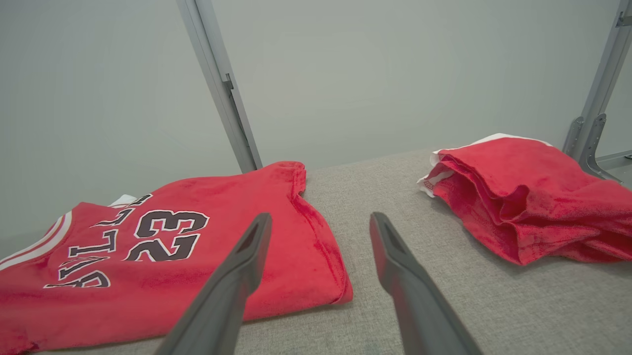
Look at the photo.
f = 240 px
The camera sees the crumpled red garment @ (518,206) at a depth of 16.7 cm.
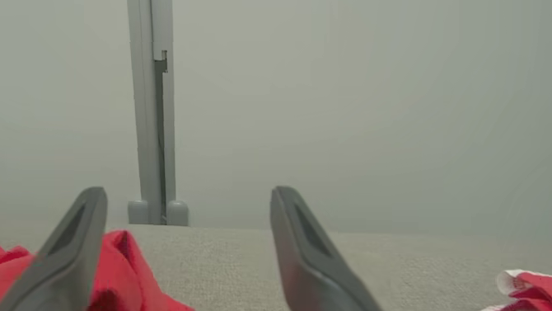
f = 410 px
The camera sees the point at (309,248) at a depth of 8.7 cm.
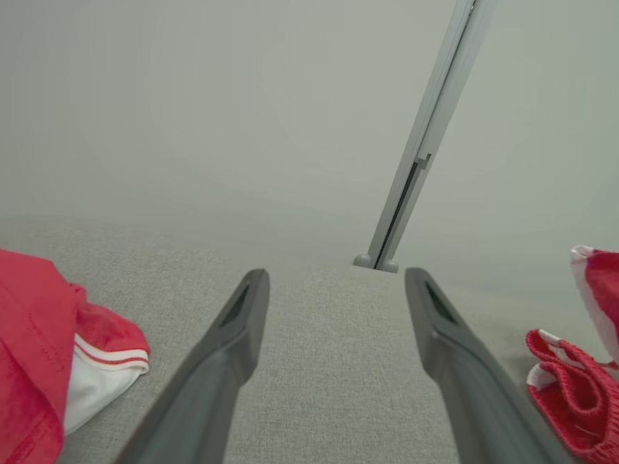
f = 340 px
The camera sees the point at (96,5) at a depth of 60.2 cm.
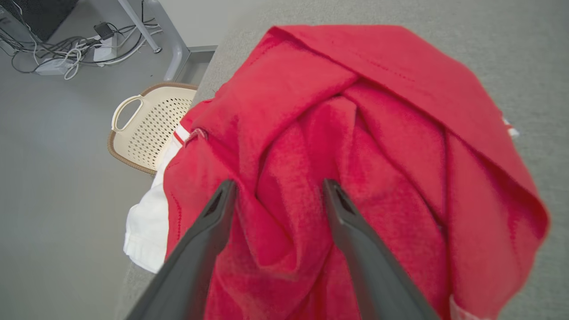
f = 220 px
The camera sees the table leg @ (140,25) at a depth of 86.8 cm.
